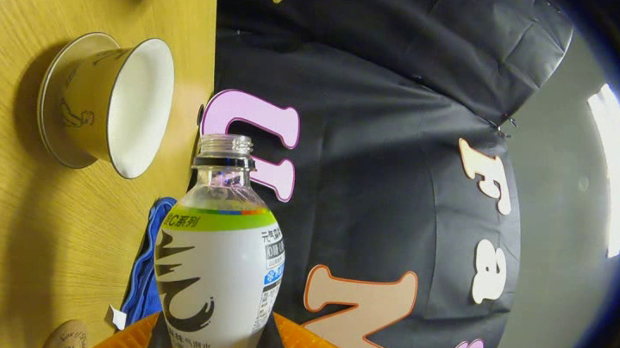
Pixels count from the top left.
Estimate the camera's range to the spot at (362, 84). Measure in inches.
Somewhere near 36.7 inches.

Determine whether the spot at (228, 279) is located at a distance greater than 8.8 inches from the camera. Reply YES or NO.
NO

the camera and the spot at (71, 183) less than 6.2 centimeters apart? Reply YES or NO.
NO

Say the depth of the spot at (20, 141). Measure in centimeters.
Its depth is about 8.2 centimeters.

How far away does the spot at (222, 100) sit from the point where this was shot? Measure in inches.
Depth: 28.6 inches.

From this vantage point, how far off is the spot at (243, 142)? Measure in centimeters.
About 12.9 centimeters from the camera.

